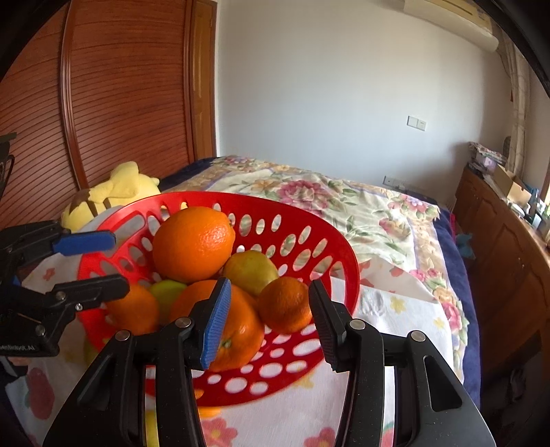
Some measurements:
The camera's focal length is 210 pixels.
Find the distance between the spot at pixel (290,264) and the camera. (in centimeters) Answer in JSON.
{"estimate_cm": 22.6}
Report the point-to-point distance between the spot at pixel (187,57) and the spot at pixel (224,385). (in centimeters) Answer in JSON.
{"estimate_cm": 131.1}
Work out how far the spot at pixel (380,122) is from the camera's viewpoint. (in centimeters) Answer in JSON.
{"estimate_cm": 143.3}
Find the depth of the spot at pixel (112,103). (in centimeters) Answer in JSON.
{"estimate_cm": 58.2}
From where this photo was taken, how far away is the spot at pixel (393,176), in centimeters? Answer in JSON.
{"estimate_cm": 163.9}
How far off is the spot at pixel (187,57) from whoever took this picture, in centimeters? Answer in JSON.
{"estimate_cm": 81.2}
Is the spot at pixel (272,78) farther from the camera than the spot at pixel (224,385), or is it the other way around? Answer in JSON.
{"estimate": "spot at pixel (272,78)"}
